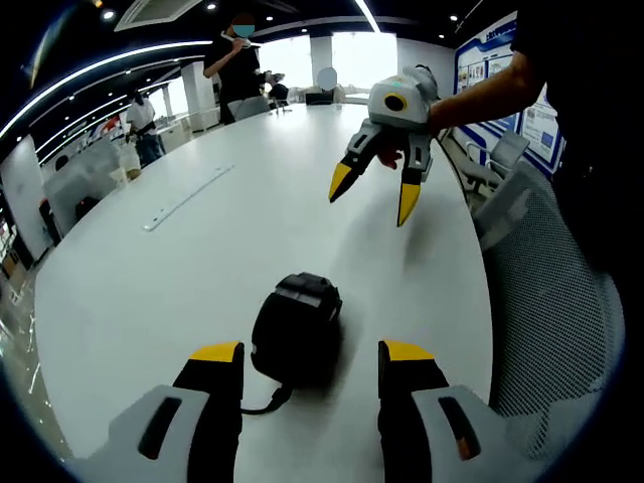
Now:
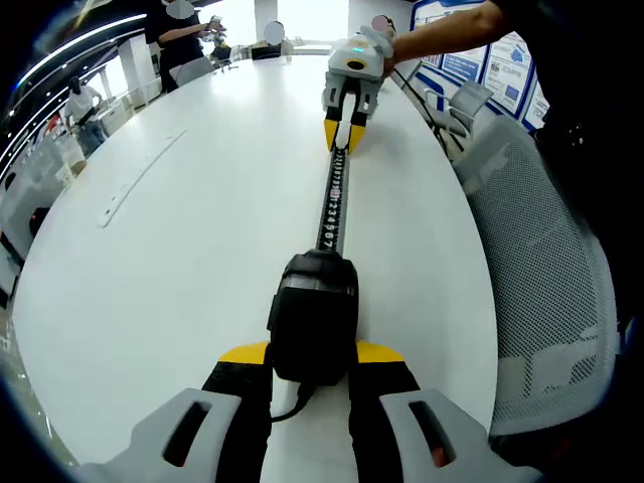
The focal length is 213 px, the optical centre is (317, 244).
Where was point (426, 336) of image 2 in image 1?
hidden
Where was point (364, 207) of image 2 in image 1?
[378, 250]
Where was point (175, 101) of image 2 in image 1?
[231, 133]
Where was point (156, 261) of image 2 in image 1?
[193, 265]
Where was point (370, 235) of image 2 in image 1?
[378, 275]
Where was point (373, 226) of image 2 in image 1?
[383, 267]
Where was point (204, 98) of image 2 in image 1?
[258, 135]
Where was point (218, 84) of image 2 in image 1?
[273, 124]
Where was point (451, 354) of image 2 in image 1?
hidden
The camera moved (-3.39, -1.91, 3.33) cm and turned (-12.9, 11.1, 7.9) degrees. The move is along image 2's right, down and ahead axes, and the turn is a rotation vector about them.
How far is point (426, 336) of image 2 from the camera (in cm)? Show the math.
Match in image 1: hidden, so can't triangulate
Depth ≈ 17.5 cm
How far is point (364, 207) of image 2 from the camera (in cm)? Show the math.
Match in image 1: (378, 250)
Lens distortion: small
Without the rotation = (378, 250) rotated by (12.9, -11.1, -7.9) degrees = (333, 197)
Parallax in x = 333 - 364 = -31 px
Pixels from centre = 333 - 317 = 16 px
Depth = (focal length · move right - pixels from centre · move ahead) / parallax = (213 · (-3.39) - 16 · 3.33) / (-31) = (-722.07 - 53.28) / (-31) = -775.35 / (-31) = 25.0 cm
